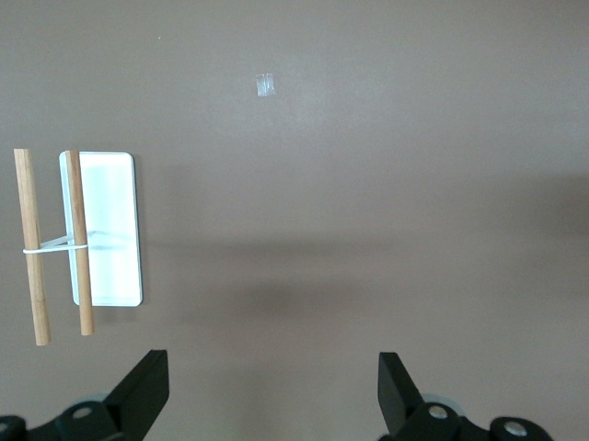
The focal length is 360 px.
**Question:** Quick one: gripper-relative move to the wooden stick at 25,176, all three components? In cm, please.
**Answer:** Left by 30.3 centimeters, then up by 9.5 centimeters, then forward by 25.1 centimeters

